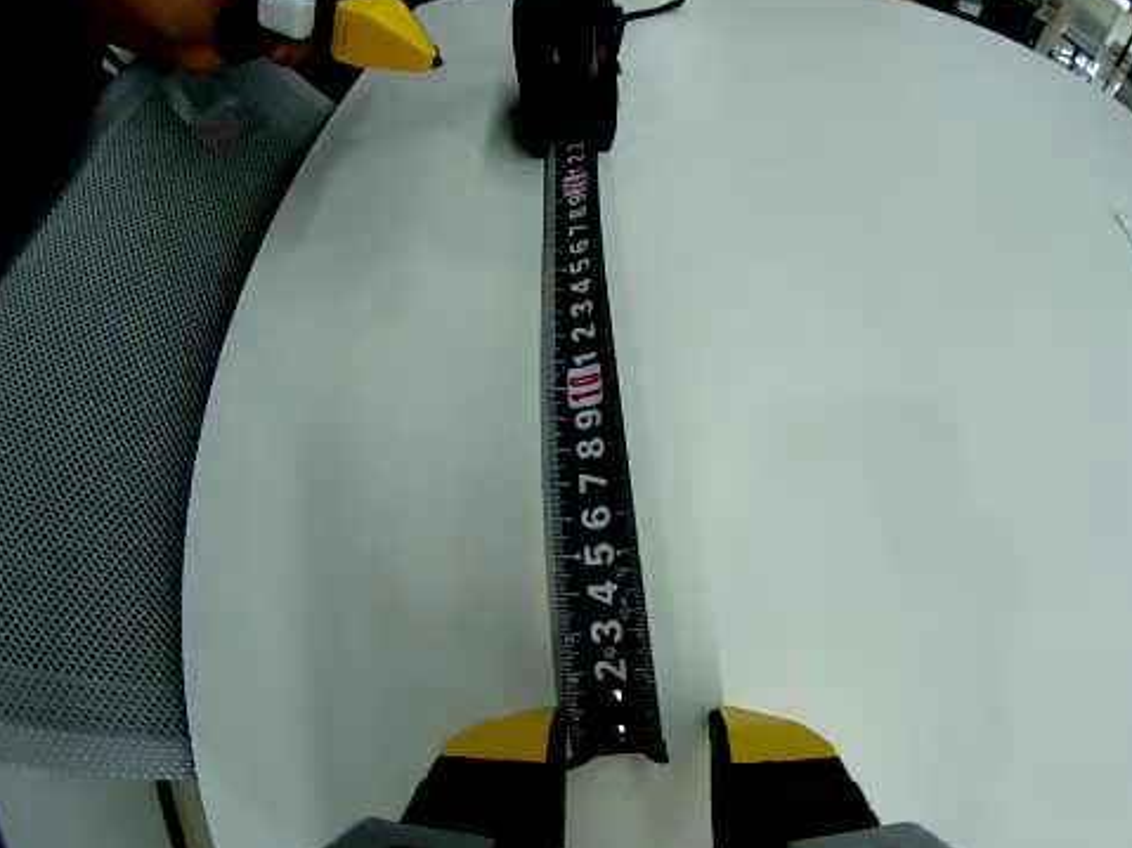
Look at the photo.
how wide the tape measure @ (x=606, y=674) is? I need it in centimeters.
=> I'd estimate 2.3 cm.
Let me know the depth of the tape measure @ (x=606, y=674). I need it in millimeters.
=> Approximately 110 mm.
